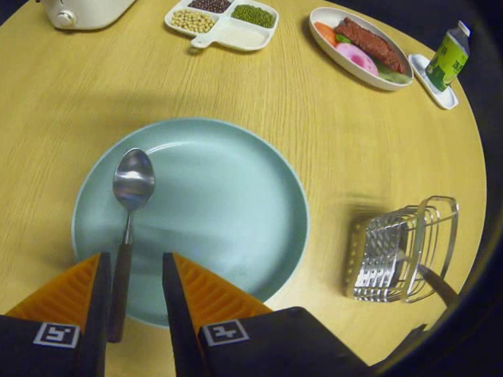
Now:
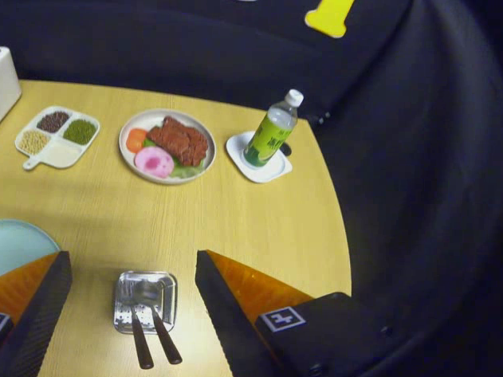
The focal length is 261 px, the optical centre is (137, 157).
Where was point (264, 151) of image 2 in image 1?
[449, 74]
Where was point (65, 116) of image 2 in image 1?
[225, 1]
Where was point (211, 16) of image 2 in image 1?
out of view
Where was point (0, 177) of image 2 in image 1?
[149, 64]
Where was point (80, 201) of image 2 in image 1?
[287, 96]
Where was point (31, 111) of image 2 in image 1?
out of view
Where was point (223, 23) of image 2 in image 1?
out of view
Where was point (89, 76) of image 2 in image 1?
out of view
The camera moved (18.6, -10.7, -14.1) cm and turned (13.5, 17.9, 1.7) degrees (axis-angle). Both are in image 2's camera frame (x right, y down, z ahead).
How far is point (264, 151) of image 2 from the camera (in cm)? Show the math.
Same point in image 1: (449, 74)
Lens distortion: too large to triangulate
Depth ≈ 45.6 cm
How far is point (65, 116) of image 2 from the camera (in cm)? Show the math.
Same point in image 1: (225, 1)
Lens distortion: too large to triangulate
Depth ≈ 58.8 cm
